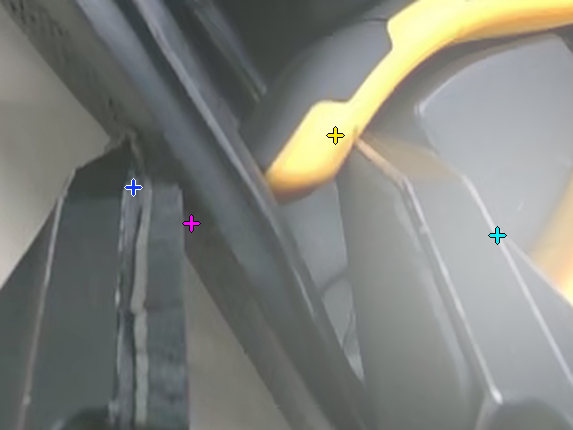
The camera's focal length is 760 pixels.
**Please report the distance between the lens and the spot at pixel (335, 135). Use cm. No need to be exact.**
The spot at pixel (335, 135) sits about 9 centimetres away.

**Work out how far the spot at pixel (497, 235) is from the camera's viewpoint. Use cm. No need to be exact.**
It's roughly 7 centimetres from the lens.

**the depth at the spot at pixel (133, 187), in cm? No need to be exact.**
Close to 8 centimetres.

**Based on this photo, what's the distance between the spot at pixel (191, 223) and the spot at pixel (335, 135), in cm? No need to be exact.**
They're about 2 centimetres apart.

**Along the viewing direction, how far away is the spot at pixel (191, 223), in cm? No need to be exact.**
It's roughly 9 centimetres from the lens.

